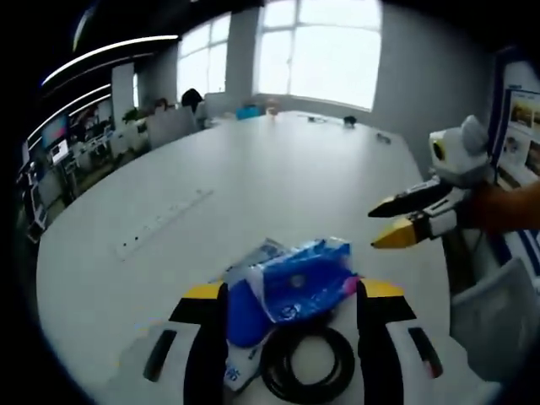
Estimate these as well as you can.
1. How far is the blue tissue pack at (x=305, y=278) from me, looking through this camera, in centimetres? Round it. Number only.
21
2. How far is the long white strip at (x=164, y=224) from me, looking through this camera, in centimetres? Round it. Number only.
31
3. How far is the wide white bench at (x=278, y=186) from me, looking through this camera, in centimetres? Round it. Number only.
45
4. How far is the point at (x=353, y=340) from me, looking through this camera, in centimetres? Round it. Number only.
17
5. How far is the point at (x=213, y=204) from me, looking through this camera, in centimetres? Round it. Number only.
38
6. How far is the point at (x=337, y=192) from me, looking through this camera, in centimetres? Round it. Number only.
45
